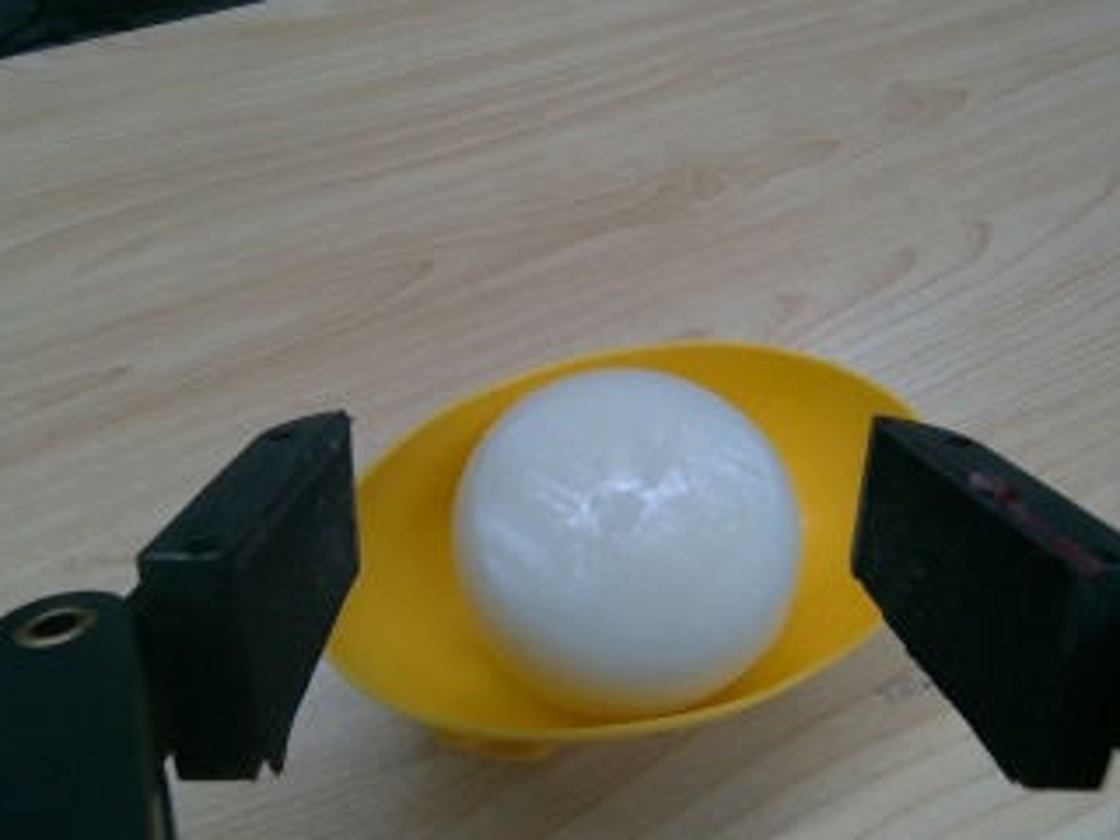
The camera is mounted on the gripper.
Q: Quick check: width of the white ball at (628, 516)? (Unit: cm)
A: about 6.1 cm
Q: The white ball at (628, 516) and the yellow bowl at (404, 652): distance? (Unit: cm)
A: about 5.1 cm
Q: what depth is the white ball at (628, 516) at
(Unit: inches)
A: about 5.3 in
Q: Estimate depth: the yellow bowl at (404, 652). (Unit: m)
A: about 0.145 m
